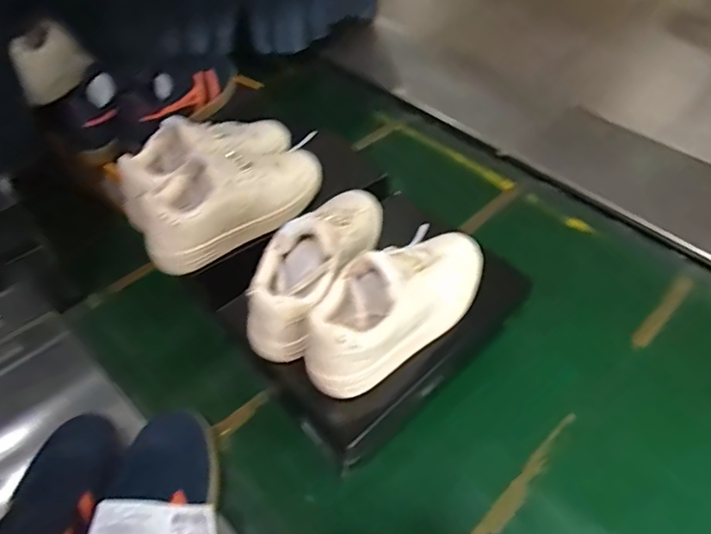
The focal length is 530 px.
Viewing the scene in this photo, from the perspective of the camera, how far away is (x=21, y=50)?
2.623 ft

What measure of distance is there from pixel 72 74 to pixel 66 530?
0.707 m

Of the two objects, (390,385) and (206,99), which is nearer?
(390,385)

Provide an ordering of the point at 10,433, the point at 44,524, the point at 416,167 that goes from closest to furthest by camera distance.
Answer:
the point at 44,524, the point at 10,433, the point at 416,167

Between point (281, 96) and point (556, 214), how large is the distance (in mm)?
534

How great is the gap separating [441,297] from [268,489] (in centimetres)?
31.3

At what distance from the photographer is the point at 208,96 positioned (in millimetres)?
861

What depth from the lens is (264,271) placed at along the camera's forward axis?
1.952ft

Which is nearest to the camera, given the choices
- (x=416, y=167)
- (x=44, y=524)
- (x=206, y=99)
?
(x=44, y=524)

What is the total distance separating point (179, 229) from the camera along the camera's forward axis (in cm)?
61.9

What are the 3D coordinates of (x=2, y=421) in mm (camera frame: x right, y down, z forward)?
(-425, 186, 643)

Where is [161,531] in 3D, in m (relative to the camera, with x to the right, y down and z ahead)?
(-0.175, 0.239, 0.482)

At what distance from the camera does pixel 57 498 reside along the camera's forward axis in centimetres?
50.9

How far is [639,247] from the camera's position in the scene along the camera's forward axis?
867mm

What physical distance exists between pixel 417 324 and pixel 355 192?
8.86 inches

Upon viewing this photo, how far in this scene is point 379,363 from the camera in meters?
0.556

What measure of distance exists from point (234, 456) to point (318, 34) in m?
0.875

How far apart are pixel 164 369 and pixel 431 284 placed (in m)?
0.431

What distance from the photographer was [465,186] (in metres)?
0.998

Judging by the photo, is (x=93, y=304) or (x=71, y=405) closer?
(x=71, y=405)

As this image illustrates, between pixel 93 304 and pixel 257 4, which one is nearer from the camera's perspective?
pixel 93 304

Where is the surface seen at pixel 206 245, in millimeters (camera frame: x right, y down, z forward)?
(-184, -26, 658)

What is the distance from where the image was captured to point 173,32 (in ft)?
3.127
